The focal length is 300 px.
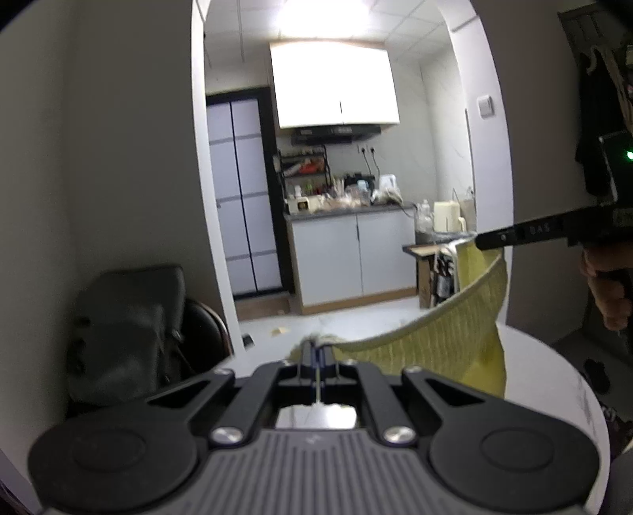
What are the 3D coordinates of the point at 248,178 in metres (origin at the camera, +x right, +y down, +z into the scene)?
(-0.581, -0.894, 2.442)

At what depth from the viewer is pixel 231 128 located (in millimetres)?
2287

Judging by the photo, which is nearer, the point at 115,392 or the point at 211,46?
the point at 115,392

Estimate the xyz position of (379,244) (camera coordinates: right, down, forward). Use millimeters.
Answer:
(509, -279, 2231)

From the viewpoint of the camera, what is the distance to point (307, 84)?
1.90m

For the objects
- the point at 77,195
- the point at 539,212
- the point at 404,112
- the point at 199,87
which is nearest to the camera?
the point at 77,195

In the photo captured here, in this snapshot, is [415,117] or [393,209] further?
[415,117]

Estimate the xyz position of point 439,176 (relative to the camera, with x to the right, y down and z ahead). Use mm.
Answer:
(1250, -1037, 2608)

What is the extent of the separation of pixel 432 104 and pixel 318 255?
1950mm

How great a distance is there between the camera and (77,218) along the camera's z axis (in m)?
0.70

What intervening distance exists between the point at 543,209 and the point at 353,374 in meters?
1.45

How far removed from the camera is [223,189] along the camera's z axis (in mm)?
2423

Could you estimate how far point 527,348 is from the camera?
37.6 cm

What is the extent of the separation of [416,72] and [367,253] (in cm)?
203.6

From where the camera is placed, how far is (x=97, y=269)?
75.9cm

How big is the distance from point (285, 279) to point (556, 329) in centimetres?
225.9

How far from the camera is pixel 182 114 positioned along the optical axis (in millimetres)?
704

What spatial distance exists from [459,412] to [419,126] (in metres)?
3.06

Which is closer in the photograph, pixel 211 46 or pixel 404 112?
pixel 211 46

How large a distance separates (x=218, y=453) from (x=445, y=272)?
152.5 cm

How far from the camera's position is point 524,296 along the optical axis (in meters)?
1.13

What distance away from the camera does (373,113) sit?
2.04 meters

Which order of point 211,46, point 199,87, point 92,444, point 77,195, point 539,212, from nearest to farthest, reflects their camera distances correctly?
point 92,444, point 77,195, point 199,87, point 539,212, point 211,46
